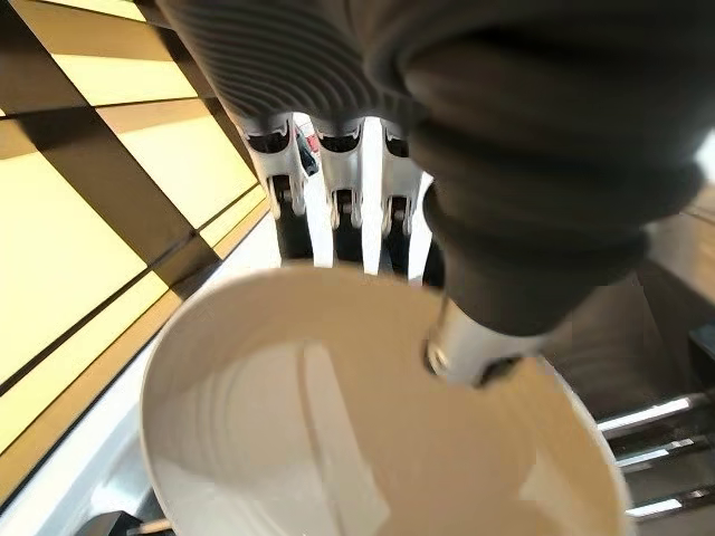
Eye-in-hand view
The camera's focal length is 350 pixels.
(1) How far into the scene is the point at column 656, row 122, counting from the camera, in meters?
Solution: 0.044 m
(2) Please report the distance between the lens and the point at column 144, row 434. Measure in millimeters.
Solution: 157 mm
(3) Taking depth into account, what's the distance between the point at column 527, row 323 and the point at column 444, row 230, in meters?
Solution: 0.027 m
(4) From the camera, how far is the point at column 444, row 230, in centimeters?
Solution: 6.9 cm
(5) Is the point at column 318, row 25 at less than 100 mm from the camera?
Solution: yes
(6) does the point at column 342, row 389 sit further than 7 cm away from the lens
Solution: yes
